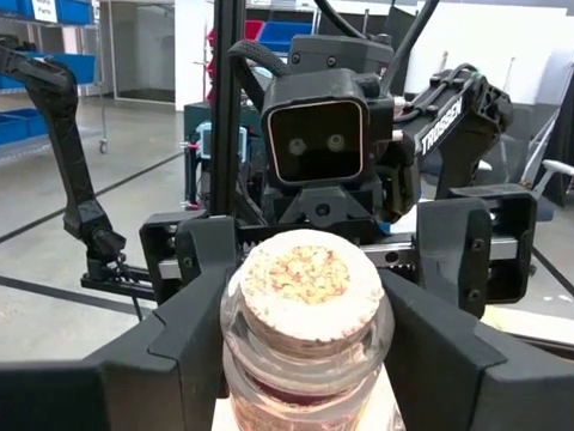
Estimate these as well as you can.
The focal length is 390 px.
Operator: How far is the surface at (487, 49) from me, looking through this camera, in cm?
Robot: About 403.2cm from the camera.
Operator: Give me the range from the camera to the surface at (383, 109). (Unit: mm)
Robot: About 188mm from the camera.
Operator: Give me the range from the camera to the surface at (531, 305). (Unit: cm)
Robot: Approximately 232.3cm.
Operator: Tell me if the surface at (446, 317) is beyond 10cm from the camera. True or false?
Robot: False.
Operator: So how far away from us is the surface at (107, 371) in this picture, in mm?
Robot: About 37mm from the camera.
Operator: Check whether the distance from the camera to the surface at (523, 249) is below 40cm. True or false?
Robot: True.
